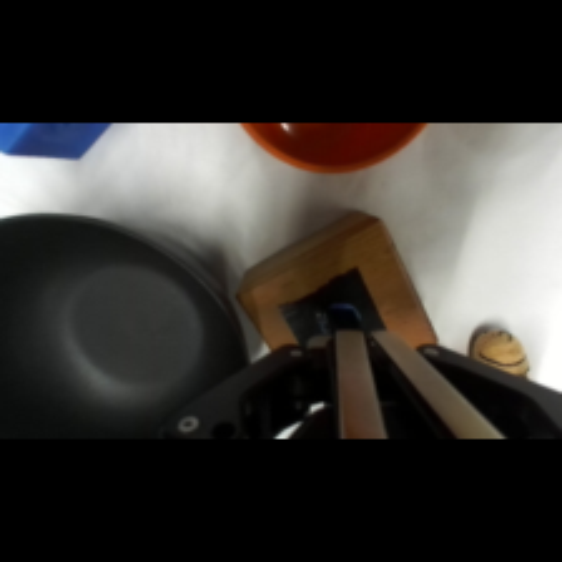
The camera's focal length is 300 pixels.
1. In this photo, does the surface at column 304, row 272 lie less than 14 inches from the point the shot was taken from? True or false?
true
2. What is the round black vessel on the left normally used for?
It is normally used for cooking food.
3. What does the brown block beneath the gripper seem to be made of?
It seems to be made of wood.
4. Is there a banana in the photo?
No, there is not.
